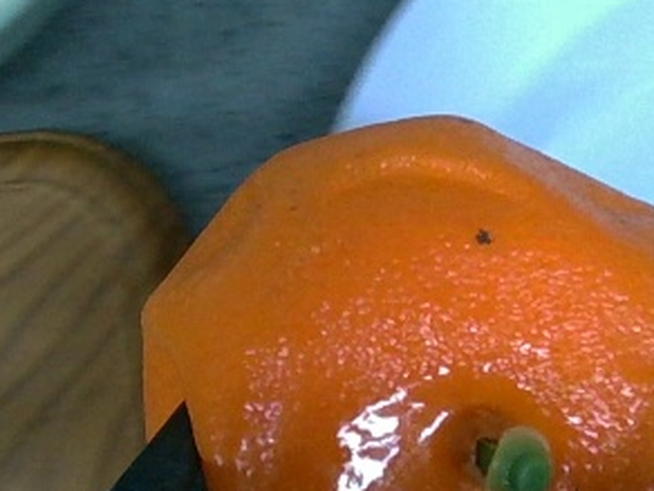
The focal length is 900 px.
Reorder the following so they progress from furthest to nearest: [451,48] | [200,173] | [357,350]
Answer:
[200,173]
[451,48]
[357,350]

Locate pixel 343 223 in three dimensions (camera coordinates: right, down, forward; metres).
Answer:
(0.002, -0.002, 0.090)

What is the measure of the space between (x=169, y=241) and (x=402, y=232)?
0.120 meters

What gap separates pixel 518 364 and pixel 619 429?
0.012 m

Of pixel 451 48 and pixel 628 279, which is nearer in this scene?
pixel 628 279

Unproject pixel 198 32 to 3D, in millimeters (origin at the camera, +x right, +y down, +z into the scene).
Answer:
(-31, -51, 215)

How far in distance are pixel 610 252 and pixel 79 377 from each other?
13.5 centimetres

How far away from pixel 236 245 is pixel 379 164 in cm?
1.8

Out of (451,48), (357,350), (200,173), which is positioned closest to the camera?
(357,350)

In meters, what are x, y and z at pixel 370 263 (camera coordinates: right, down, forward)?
(0.004, 0.002, 0.087)

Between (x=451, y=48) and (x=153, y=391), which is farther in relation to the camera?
(x=451, y=48)

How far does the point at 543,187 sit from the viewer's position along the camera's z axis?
95 mm

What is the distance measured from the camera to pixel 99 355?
19.4 centimetres

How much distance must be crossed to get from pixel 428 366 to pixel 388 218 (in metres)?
0.015

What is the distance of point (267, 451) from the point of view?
0.284 ft

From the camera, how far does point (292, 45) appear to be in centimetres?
21.6

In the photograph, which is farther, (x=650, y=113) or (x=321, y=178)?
(x=650, y=113)

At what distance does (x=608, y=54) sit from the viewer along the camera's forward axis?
7.95 inches

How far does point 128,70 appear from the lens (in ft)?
0.697

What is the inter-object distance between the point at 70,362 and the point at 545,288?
13.3 cm

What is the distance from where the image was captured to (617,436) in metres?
0.087

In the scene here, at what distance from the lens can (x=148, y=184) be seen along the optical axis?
0.204m

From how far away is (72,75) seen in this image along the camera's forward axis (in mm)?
211
